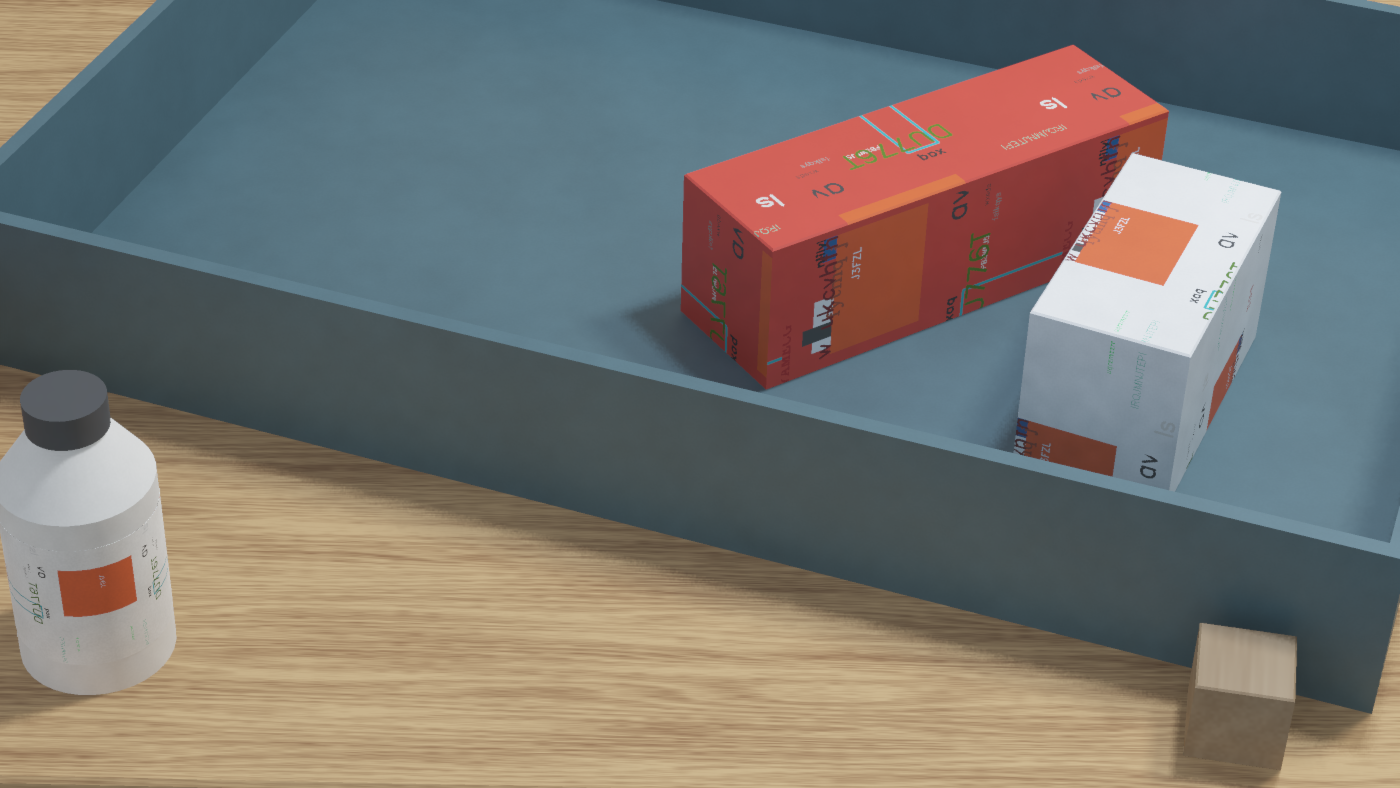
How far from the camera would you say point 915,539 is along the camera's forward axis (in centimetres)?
107.2

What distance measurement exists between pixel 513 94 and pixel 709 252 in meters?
0.22

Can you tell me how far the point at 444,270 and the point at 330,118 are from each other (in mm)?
140

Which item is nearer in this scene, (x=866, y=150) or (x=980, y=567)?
(x=980, y=567)

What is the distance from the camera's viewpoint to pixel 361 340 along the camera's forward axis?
1112mm

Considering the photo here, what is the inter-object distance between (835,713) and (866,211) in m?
0.23

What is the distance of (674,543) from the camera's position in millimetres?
1111

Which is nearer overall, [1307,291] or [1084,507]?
[1084,507]

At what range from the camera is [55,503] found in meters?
0.98

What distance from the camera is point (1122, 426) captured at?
3.663 feet

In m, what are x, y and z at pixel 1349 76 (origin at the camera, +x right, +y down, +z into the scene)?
(0.308, -0.151, 1.336)

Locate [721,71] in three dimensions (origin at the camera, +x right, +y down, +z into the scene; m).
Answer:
(0.011, -0.160, 1.393)

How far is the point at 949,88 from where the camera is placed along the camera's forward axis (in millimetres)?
1246

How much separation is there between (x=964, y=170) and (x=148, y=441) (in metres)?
0.36

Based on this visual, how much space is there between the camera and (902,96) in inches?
54.26

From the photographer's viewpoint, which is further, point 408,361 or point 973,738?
point 408,361

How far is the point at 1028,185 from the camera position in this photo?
3.972ft
